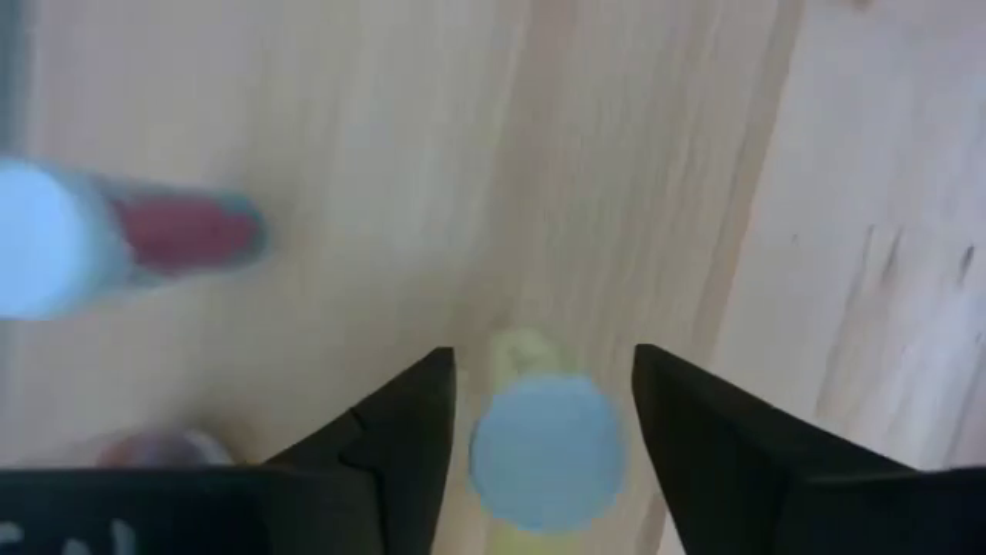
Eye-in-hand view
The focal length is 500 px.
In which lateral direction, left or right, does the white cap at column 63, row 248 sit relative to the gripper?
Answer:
Left
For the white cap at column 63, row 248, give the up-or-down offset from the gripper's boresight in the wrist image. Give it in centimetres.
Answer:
Up by 3.3 centimeters
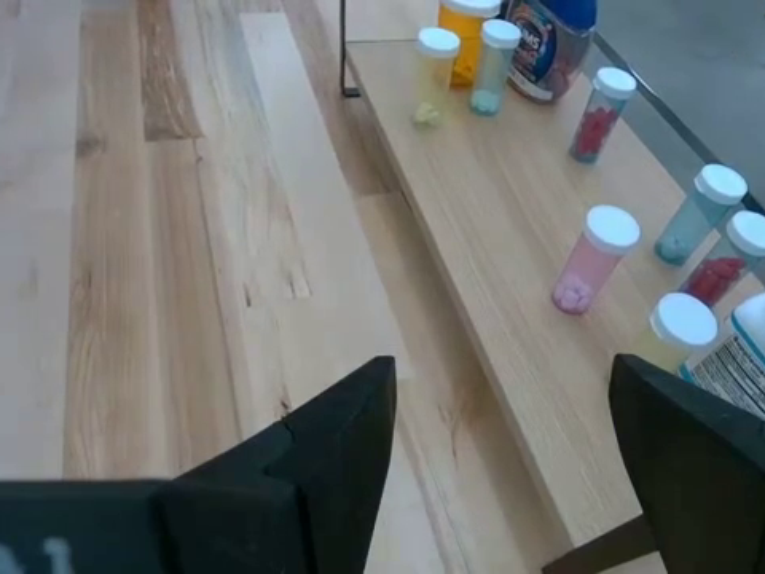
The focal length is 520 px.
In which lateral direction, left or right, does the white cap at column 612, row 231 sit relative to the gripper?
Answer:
Right
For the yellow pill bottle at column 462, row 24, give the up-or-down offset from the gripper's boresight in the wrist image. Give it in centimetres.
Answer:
Up by 10.4 centimeters
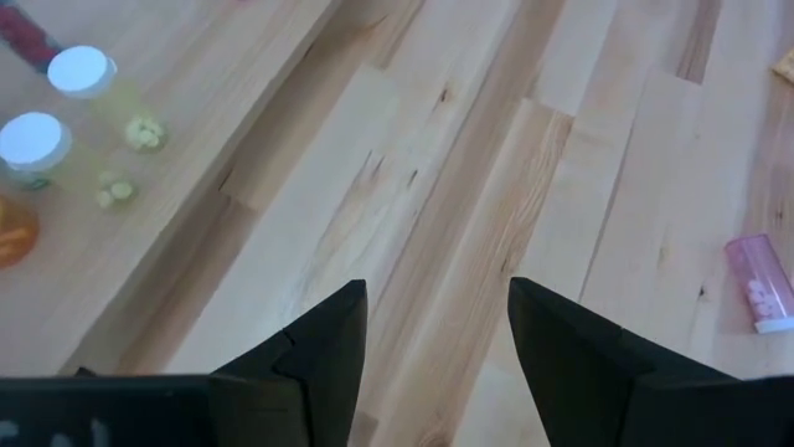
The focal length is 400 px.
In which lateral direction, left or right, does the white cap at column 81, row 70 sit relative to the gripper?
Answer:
Left
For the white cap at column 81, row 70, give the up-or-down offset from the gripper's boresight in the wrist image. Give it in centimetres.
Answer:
Up by 6.1 centimeters
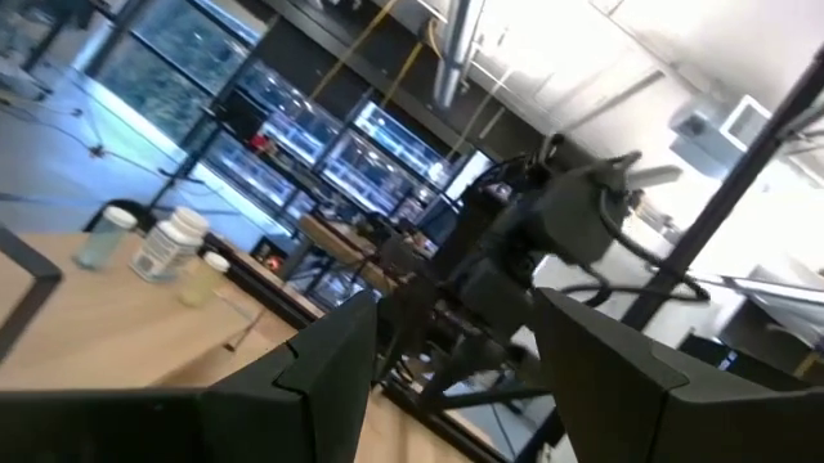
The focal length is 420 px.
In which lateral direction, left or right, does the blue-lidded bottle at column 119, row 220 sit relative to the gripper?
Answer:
Left
